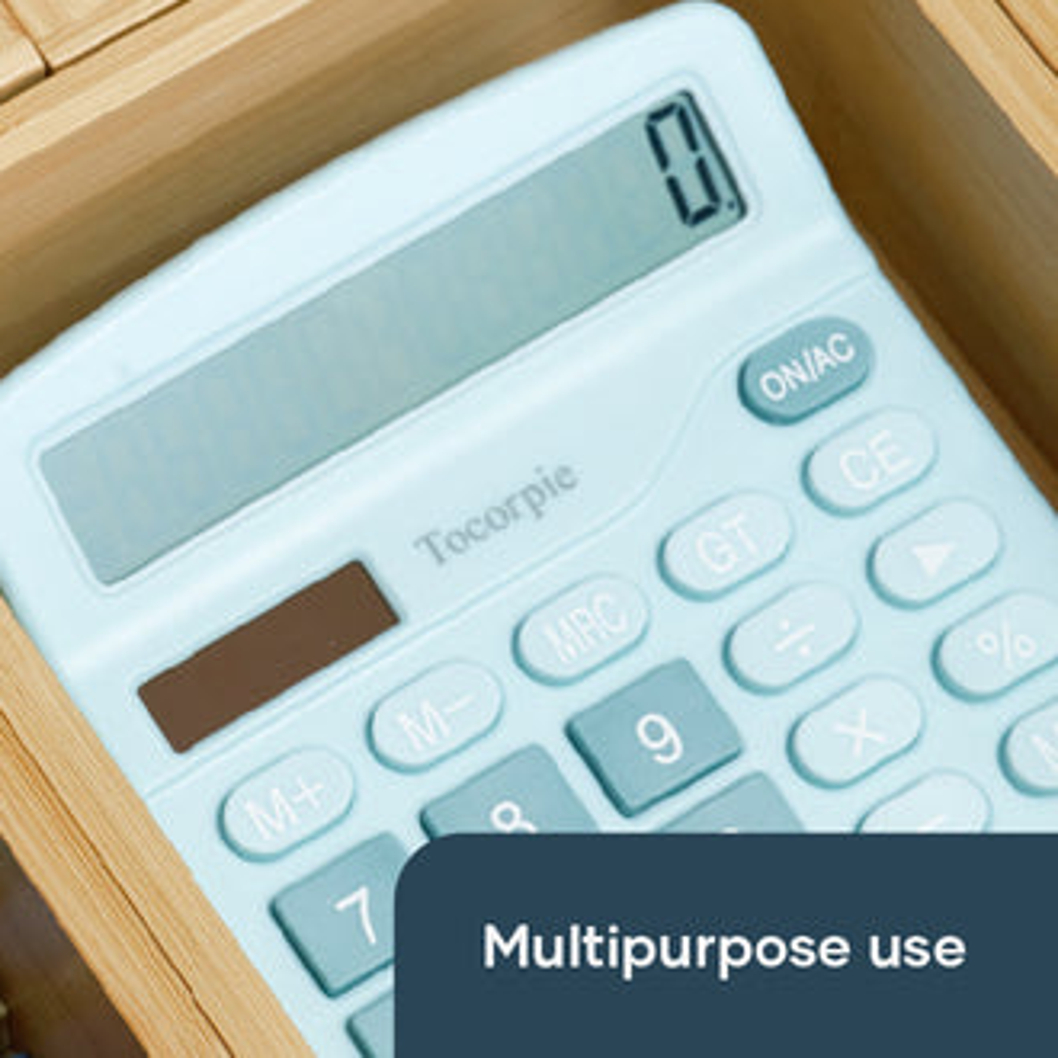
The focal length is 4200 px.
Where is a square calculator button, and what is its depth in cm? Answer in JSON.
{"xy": [655, 738], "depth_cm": 52.3}
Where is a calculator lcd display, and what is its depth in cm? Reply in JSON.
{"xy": [389, 338], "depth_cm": 54.4}
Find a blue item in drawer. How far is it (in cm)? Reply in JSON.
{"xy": [527, 514], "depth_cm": 54.1}
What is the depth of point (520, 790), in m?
0.52
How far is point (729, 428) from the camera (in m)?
0.54
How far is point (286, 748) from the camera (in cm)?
52.9
